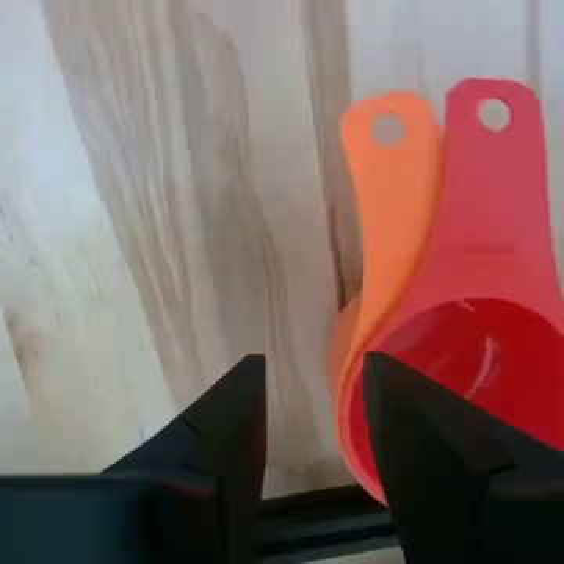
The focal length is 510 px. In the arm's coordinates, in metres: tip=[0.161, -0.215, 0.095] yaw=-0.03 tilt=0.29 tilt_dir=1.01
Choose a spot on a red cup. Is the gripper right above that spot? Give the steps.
Red cup: at (475, 368)
Spot straight below the gripper: (255, 307)
Error right in the image ≈ 0.079 m
Error up in the image ≈ -0.020 m
Image right, in the arm's axes = (cos(yaw), sin(yaw)) = (cos(-0.03), sin(-0.03)) = (1.000, -0.030)
Image up, in the arm's axes = (-sin(yaw), cos(yaw)) = (0.030, 1.000)
Move = error right · image right + error up · image up = 0.079 · (1.000, -0.030) + (-0.020) · (0.030, 1.000) = (0.078, -0.022) m
New position = tip + move = (0.161, -0.215) + (0.078, -0.022) = (0.239, -0.237) m
Distance to move = √(0.078² + (-0.022)²) = 0.081 m
Lined up (within 0.02 m)? 0.081 ≥ 0.02, so no
